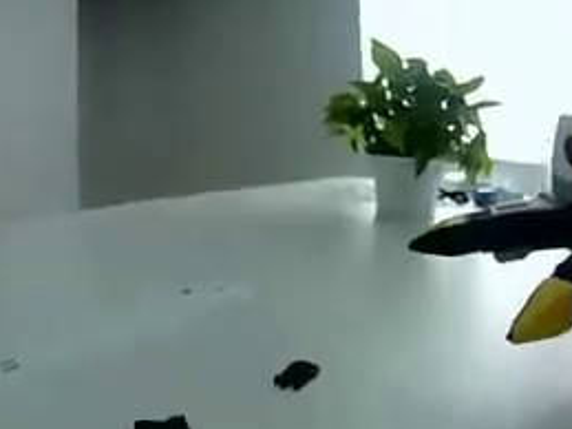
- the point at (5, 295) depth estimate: 42.1 cm
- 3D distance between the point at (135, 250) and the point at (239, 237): 17.1 cm
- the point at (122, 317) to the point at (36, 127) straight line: 245.0 cm
